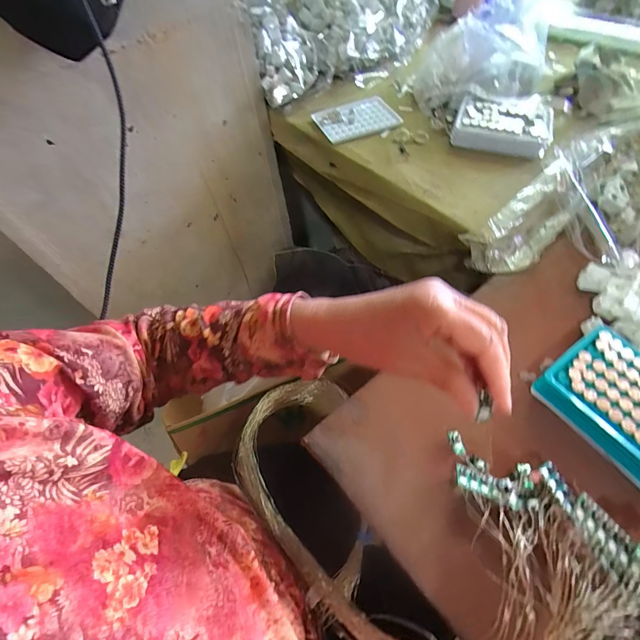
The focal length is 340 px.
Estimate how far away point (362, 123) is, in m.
0.589
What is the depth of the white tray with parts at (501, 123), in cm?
52.9
